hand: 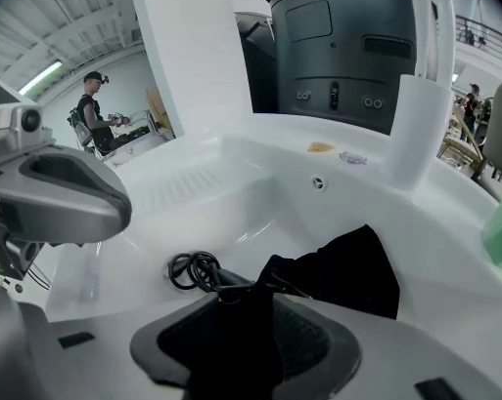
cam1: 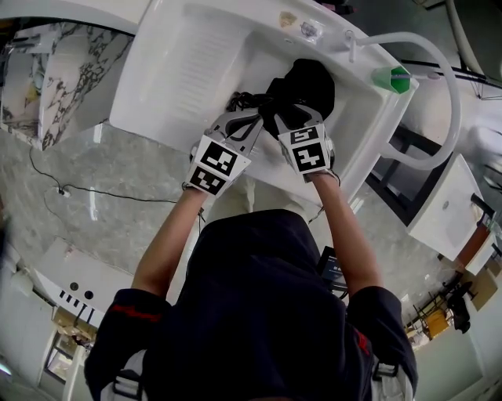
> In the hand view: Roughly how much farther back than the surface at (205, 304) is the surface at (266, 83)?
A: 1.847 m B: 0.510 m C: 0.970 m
B
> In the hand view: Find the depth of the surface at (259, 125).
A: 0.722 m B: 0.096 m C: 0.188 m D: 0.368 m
D
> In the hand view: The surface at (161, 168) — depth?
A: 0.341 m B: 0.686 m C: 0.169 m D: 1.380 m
A
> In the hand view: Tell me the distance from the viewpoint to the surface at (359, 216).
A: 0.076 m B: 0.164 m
B
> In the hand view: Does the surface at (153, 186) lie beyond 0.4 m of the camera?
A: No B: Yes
A
